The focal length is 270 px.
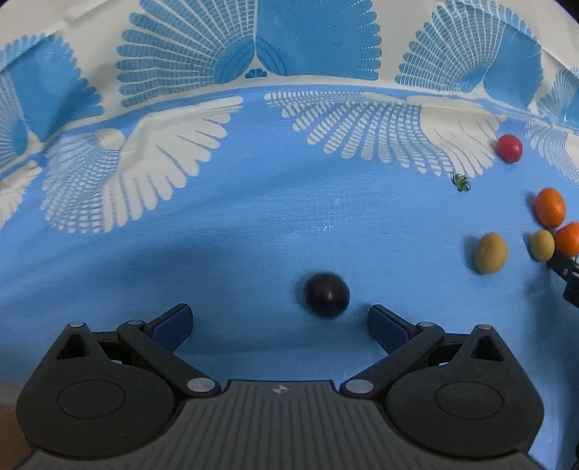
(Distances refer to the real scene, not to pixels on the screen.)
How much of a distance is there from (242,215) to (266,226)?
1.9 centimetres

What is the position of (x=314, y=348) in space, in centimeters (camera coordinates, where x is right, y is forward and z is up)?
(1.8, 14.1, -5.9)

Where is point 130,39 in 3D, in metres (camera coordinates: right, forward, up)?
(-0.142, 0.166, 0.190)

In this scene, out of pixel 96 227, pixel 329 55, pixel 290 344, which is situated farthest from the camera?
pixel 329 55

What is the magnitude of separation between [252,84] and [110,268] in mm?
214

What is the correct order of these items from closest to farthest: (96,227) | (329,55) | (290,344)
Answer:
(290,344)
(96,227)
(329,55)

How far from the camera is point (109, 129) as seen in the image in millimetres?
234

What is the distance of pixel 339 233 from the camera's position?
0.564ft

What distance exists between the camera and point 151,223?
0.184 metres

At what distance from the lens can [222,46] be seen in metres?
0.198

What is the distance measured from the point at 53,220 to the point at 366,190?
29.1cm

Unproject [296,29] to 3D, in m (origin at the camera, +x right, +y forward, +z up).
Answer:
(0.013, 0.194, 0.201)

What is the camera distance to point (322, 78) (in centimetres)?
23.9

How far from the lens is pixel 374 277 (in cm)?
15.7

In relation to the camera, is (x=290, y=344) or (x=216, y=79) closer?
(x=290, y=344)

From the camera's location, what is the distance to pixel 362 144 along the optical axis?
206mm

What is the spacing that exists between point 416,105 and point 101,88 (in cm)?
32.9

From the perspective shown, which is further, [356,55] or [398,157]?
[356,55]

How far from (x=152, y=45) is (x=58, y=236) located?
19.9cm

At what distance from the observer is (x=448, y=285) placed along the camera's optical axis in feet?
0.494

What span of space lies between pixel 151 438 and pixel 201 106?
26.5cm

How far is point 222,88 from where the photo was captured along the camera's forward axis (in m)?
0.234

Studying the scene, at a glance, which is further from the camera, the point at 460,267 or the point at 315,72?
the point at 315,72
